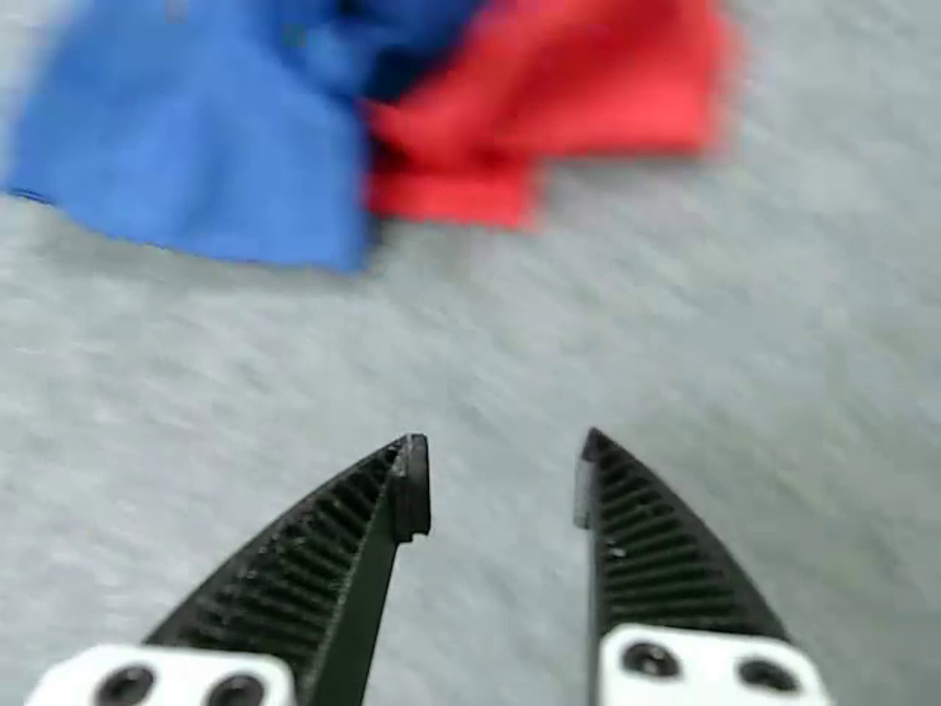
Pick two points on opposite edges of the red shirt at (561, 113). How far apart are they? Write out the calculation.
True size ~ 13.0 cm
Edges: (368, 113), (727, 113)
Apparent size = 727 - 368 = 359 px
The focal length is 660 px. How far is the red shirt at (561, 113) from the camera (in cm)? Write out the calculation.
Depth = focal length * true size / apparent size = 660 * 13.0 / 359 = 23.9 cm
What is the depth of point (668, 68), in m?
0.228
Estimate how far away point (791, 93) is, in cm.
24.2
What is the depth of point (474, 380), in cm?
24.0
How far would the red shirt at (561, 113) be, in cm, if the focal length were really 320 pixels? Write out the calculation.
Depth = focal length * true size / apparent size = 320 * 13.0 / 359 = 11.6 cm
